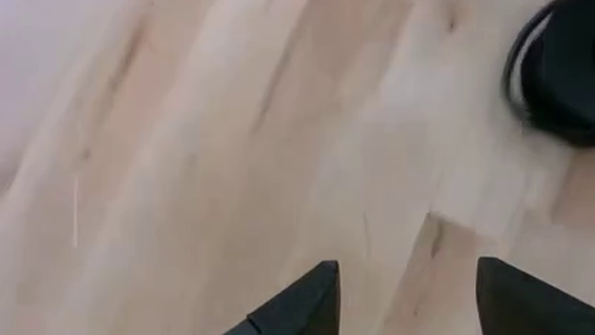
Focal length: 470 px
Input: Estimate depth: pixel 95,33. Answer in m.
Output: 0.237 meters
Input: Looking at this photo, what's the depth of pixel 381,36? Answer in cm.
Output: 23.4 centimeters
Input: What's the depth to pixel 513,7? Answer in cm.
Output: 23.5 centimeters
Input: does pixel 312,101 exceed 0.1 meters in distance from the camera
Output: Yes
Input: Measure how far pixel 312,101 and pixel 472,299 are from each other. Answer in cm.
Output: 12.2 centimeters
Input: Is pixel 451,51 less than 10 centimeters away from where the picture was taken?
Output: No
